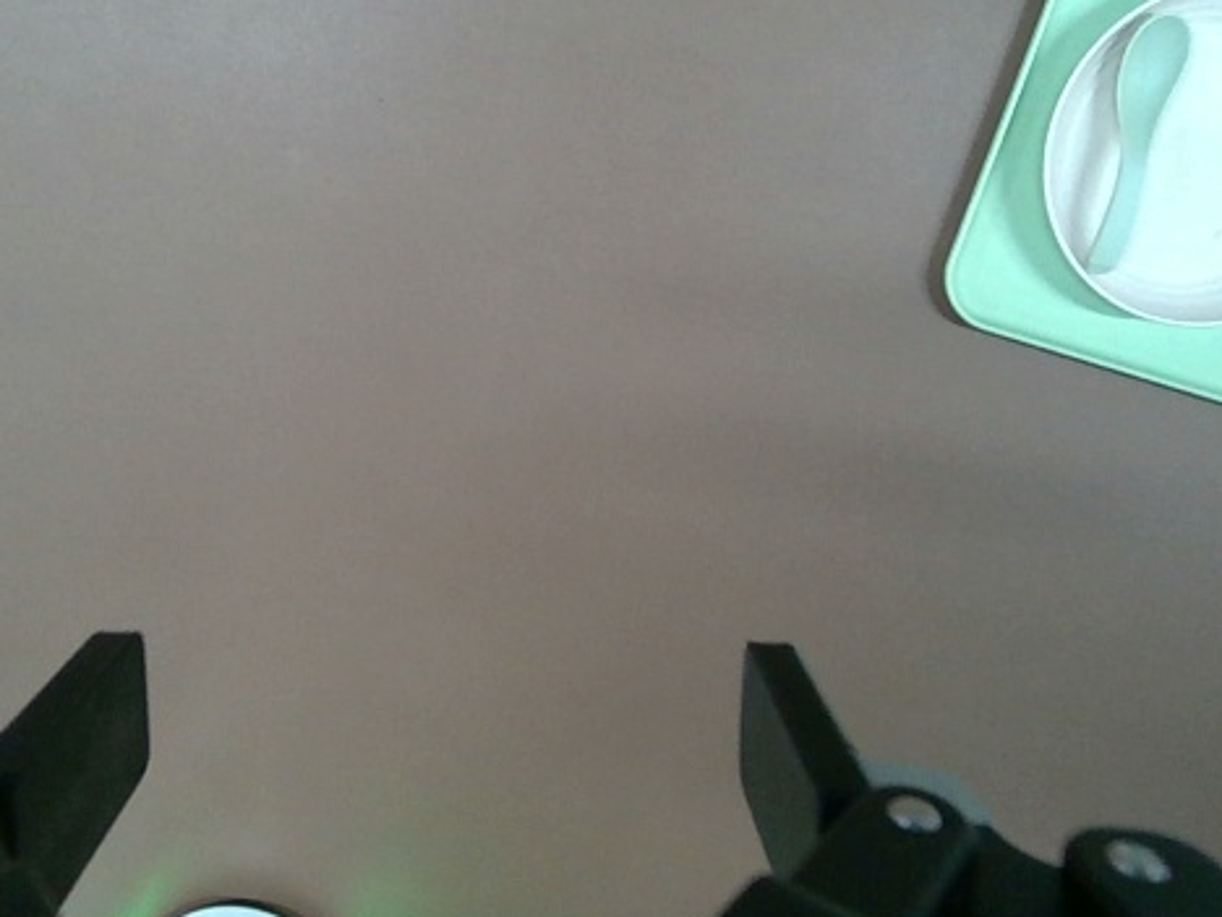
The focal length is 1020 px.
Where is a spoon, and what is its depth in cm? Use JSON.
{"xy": [1155, 58], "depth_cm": 57.9}
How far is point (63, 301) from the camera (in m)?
0.635
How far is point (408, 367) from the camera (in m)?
0.637
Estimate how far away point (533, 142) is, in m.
0.611
